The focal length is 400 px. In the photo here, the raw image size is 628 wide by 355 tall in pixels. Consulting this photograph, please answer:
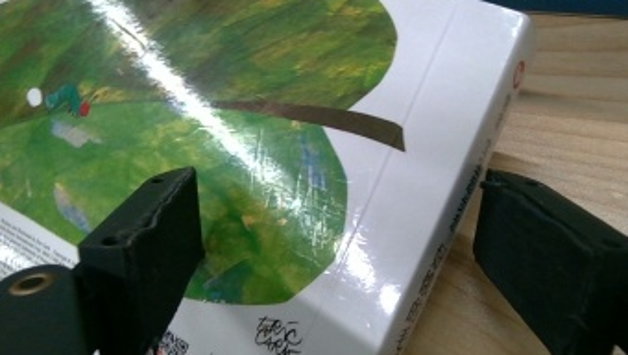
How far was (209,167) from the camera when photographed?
0.093m

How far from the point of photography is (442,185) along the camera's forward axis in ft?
0.259

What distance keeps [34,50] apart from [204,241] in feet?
0.233

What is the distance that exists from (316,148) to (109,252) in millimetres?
45

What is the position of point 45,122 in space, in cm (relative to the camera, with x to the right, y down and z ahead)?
(-7.1, -1.4, 10.5)

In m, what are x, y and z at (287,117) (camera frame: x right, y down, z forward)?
(-0.006, -0.013, 0.090)

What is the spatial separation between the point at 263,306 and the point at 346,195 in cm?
3.0

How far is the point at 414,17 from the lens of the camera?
86mm

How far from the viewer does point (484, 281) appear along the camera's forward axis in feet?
0.352

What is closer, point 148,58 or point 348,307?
point 348,307

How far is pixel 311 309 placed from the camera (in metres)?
0.082

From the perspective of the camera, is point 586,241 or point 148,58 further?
point 148,58

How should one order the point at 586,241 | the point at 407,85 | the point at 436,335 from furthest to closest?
the point at 436,335
the point at 407,85
the point at 586,241

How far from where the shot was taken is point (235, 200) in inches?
3.55

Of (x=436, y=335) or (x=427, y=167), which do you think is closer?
(x=427, y=167)

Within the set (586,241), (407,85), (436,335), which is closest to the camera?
(586,241)

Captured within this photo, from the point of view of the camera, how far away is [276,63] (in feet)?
0.304

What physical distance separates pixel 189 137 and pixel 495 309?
0.289ft

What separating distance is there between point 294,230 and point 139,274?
3.3cm

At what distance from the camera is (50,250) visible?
0.330 feet

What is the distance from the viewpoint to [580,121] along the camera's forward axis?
0.119m

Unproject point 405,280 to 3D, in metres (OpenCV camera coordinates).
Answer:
(0.018, 0.020, 0.079)

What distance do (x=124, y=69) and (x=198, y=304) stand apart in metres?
0.062
